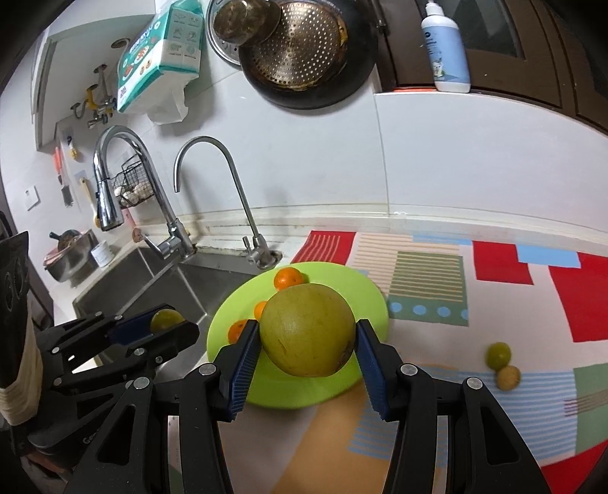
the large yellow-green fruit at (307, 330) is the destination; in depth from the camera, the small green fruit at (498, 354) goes closer
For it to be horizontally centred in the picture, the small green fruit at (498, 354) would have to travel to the left.
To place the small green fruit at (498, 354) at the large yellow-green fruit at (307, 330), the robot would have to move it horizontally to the left in the image.
